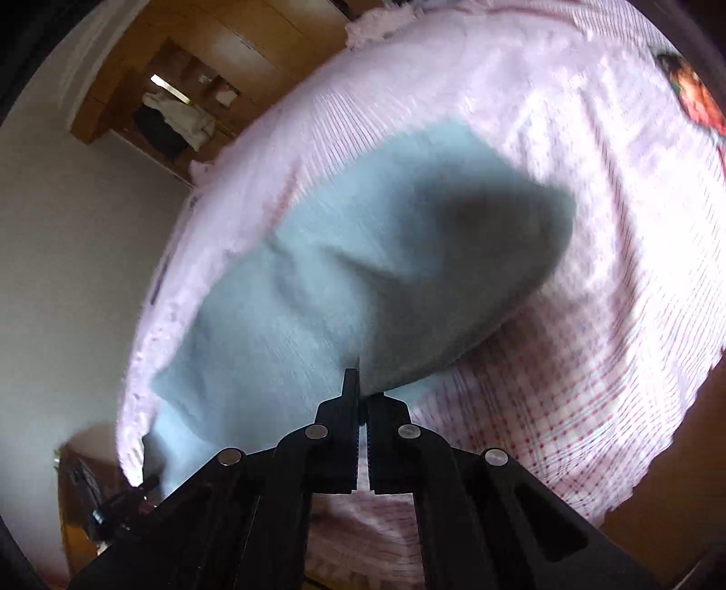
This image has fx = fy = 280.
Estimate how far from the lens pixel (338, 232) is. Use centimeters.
22.0

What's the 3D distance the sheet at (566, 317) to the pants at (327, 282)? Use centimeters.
15.8

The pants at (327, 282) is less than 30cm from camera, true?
Yes

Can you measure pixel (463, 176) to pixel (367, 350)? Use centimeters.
13.8

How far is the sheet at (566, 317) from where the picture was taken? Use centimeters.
10.7

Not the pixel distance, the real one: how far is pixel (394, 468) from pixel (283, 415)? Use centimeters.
13.8

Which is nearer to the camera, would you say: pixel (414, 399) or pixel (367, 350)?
pixel (414, 399)

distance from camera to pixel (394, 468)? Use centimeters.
6.8

